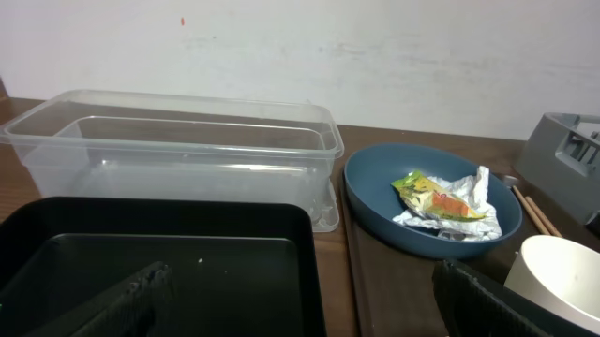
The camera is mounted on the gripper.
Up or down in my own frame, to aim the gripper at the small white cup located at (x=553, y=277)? down
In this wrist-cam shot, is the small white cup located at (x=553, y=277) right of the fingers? Yes.
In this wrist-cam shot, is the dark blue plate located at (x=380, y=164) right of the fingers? Yes.
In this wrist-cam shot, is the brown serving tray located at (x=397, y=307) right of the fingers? Yes.
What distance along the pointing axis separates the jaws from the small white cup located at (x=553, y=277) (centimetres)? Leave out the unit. 10.7
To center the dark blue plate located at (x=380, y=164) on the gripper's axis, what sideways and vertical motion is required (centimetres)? right 11.0, down 11.3
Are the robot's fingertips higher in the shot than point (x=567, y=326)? Yes.
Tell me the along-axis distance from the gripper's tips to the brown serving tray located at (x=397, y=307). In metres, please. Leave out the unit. 0.117
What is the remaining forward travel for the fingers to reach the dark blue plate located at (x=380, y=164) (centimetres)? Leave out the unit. 32.2
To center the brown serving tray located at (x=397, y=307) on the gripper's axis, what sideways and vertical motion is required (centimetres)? right 8.5, down 15.7
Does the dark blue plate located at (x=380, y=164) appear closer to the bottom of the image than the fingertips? No.
